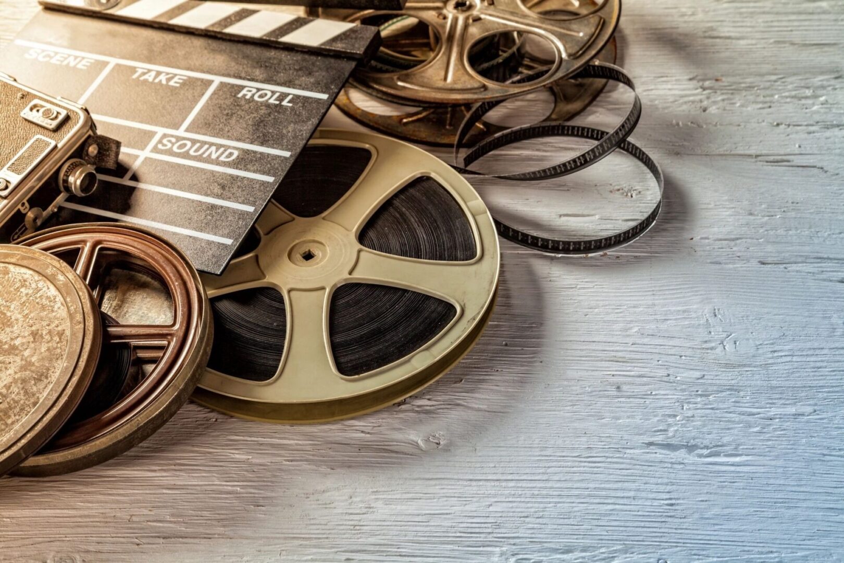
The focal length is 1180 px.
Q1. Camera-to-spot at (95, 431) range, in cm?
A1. 56.5 cm

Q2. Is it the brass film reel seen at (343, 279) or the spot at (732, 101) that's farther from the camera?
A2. the spot at (732, 101)

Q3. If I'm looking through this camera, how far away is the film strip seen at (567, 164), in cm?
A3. 69.9 cm

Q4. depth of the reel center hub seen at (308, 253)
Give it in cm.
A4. 65.8 cm

